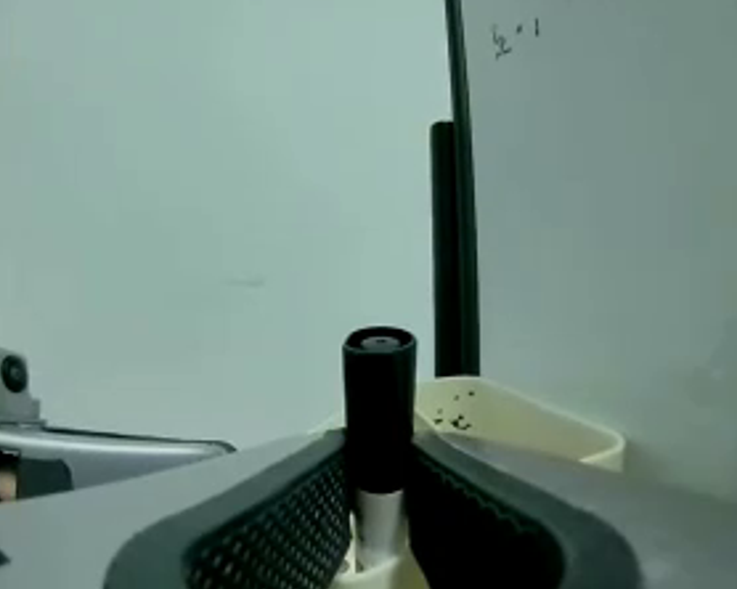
(1) What's the depth of the whiteboard marker at [377, 412] in this frame (inches)? Answer in JSON.
Solution: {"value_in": 4.0}
(2) how far is it the whiteboard marker at [377, 412] to pixel [401, 54]
Give it in inches. Answer in JSON.
Solution: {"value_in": 52.7}
(3) Going by depth from the camera, is pixel [133, 407] the nearer one relative to pixel [568, 94]? Answer in JSON.
Solution: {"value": false}
(4) Need depth of pixel [70, 99] from the camera. Give it in inches. Answer in JSON.
Solution: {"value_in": 34.4}
(5) Compare the depth of pixel [587, 346] and pixel [401, 54]; which is closer to the camera? Answer in JSON.
Solution: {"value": "pixel [587, 346]"}
(6) Where along the depth axis is pixel [571, 436], counting from the camera (inches)? Answer in JSON.
Solution: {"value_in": 6.3}
(7) Tell me the distance between the camera and pixel [284, 115]. Give it in inches. Answer in JSON.
Solution: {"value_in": 41.7}
